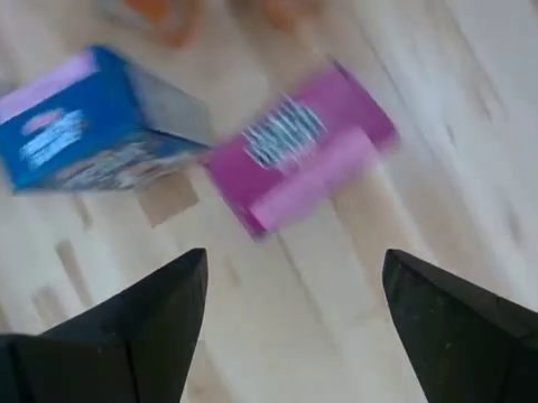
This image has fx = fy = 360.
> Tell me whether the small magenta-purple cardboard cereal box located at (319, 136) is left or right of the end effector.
right
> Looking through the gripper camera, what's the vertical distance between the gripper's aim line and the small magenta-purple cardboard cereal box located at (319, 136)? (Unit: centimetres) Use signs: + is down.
-3.0
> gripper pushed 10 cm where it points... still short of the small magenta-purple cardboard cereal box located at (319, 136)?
no
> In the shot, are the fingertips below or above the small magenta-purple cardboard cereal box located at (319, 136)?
below
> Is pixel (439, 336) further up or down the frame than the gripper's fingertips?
down
